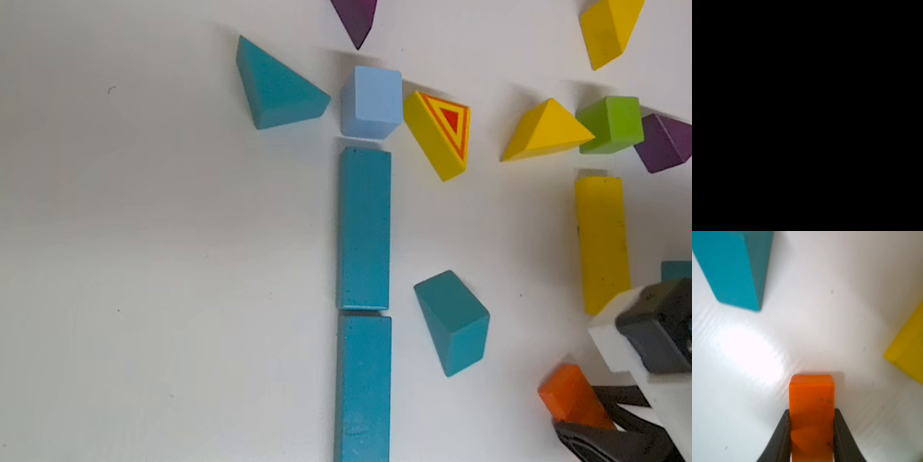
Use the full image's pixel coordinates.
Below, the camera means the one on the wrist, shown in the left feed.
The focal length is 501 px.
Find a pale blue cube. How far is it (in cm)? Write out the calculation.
Position in the image: (370, 104)
Endpoints: (341, 103), (402, 105)
Span in the image = √((402 - 341)² + (105 - 103)²) = 61 px
Physical span ≈ 3.5 cm
Depth = focal length × physical span / span in the image = 501 × 3.5 / 61 = 28.7 cm
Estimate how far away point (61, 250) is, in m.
0.256
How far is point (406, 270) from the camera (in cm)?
31.5
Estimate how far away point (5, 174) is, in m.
0.252
